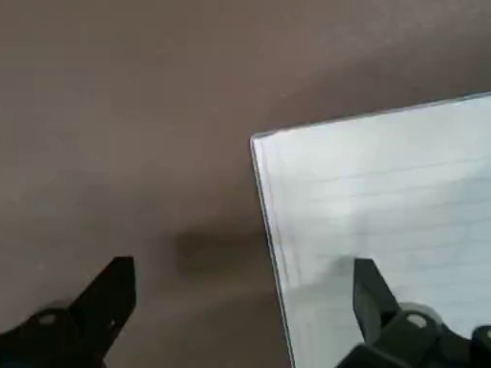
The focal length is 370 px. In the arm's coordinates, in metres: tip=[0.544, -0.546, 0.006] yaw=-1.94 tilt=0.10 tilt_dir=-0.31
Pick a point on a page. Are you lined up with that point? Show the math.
Page: at (436, 215)
Where the gripper would land: (248, 254)
Error right in the picture ≈ 0.079 m
Error up in the picture ≈ 0.021 m
Picture right, in the arm's axes = (cos(yaw), sin(yaw)) = (cos(-1.94), sin(-1.94)) = (-0.361, -0.933)
Picture up, in the arm's axes = (-sin(yaw), cos(yaw)) = (0.933, -0.361)
Move = error right × picture right + error up × picture up = 0.079 × (-0.361, -0.933) + 0.021 × (0.933, -0.361) = (-0.009, -0.081) m
Target = tip + move = (0.544, -0.546) + (-0.009, -0.081) = (0.535, -0.627) m
Length of the move = √((-0.009)² + (-0.081)²) = 0.081 m
Lined up (within 0.02 m)? 0.081 ≥ 0.02, so no
